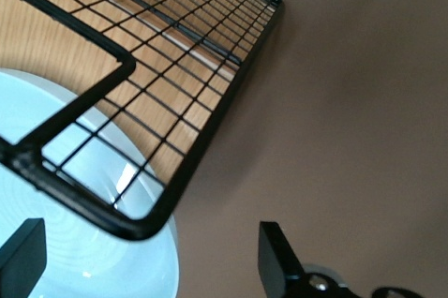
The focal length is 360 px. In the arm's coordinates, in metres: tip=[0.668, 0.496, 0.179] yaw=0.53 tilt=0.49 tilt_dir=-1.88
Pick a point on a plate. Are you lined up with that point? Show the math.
Plate: pixel (100, 275)
Spot straight below the gripper: (160, 221)
Offset right in the picture ≈ -0.049 m
Offset up in the picture ≈ -0.074 m
Picture right, in the arm's axes = (cos(yaw), sin(yaw)) = (cos(0.53), sin(0.53)) = (0.863, 0.506)
Picture up, in the arm's axes = (-sin(yaw), cos(yaw)) = (-0.506, 0.863)
Move = offset right × picture right + offset up × picture up = -0.049 × (0.863, 0.506) + (-0.074) × (-0.506, 0.863) = (-0.005, -0.089) m
New position = tip + move = (0.668, 0.496) + (-0.005, -0.089) = (0.663, 0.407) m
Length of the move = √((-0.005)² + (-0.089)²) = 0.089 m
Lined up (within 0.02 m)? 0.089 ≥ 0.02, so no
